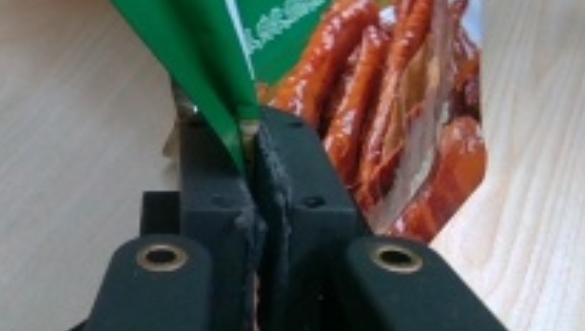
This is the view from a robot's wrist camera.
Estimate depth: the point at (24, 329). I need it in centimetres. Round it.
Approximately 15 centimetres.

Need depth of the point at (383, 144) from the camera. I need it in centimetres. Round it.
I'd say 14 centimetres.

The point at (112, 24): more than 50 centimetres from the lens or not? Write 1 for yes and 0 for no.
0

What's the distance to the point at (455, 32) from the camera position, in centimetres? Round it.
Approximately 15 centimetres.

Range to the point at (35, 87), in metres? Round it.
Approximately 0.19 metres.

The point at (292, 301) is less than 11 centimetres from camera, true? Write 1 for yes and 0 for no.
1

